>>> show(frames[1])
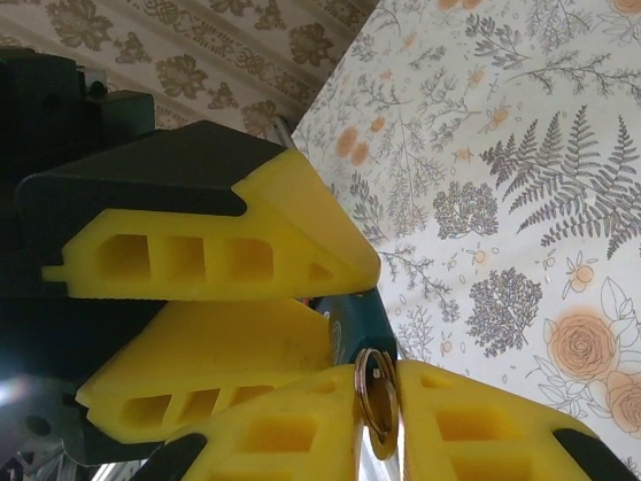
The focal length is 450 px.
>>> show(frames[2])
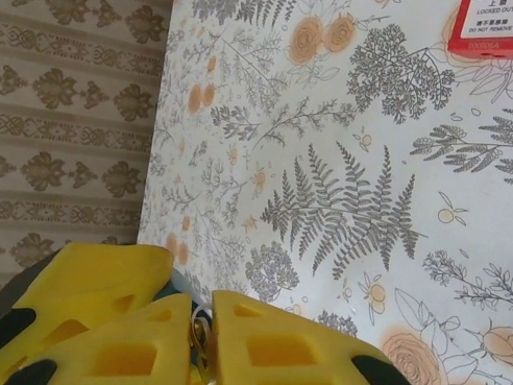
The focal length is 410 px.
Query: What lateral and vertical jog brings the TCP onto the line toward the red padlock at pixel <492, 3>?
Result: Move 14.2 cm right and 5.7 cm up to align with the red padlock at pixel <492, 3>.
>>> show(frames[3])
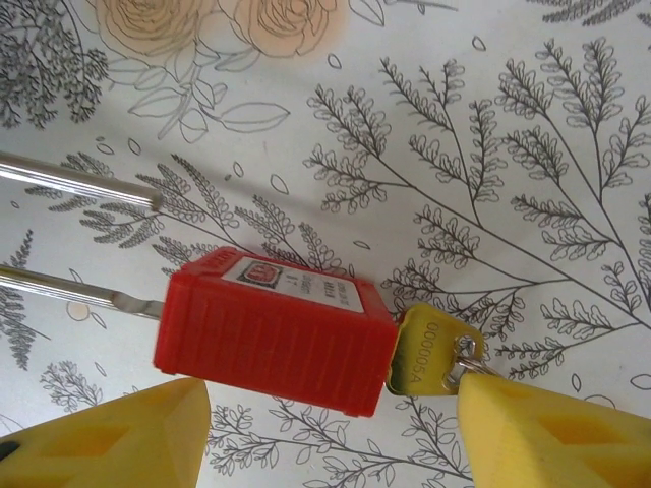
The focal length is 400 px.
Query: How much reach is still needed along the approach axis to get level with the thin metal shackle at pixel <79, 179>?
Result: Around 4.6 cm to go.
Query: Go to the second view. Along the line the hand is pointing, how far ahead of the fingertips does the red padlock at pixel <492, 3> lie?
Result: Around 13.6 cm forward.
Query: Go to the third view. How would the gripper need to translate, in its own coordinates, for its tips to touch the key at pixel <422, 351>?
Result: To get to the key at pixel <422, 351>: 2.4 cm right, 0.0 cm up and 1.5 cm forward.
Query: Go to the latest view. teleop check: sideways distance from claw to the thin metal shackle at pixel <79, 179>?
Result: 7.5 cm left, more or less.
